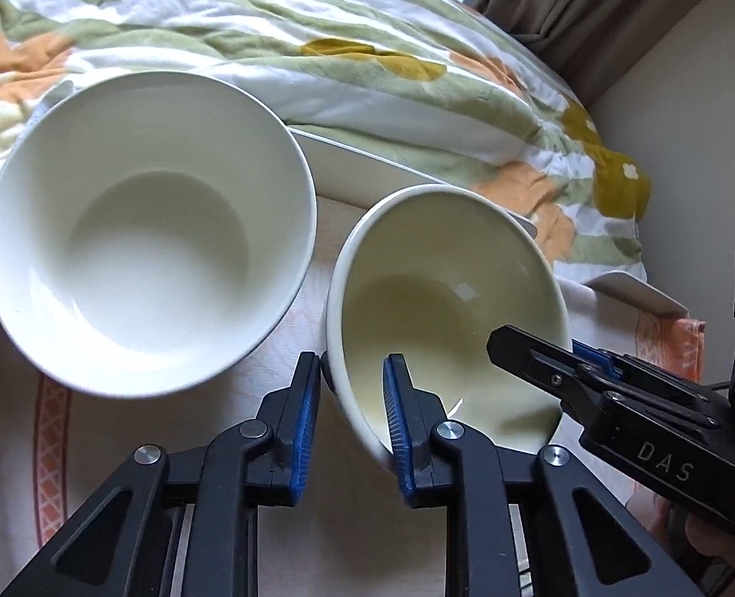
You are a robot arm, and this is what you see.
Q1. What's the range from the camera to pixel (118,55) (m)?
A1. Roughly 0.33 meters.

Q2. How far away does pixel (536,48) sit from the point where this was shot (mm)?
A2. It's roughly 970 millimeters from the lens.

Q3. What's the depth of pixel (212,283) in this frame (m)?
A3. It's roughly 0.14 meters from the lens.

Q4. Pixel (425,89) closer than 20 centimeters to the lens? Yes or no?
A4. No.

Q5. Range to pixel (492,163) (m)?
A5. Estimated at 0.60 meters.

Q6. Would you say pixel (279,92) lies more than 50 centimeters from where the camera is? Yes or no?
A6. No.

